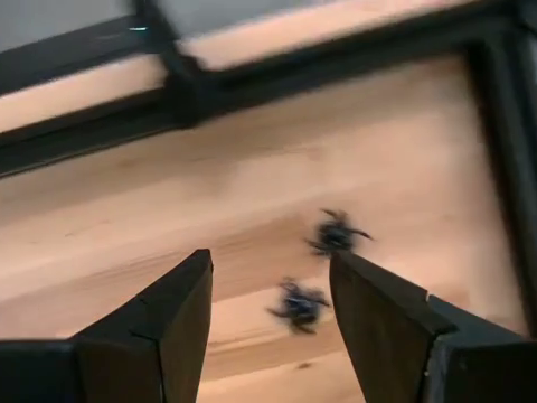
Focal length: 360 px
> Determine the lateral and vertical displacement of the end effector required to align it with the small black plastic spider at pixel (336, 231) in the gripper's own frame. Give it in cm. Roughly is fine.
Move 4 centimeters to the right and 3 centimeters down.
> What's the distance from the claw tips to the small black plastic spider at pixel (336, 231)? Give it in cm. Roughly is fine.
Close to 9 centimeters.
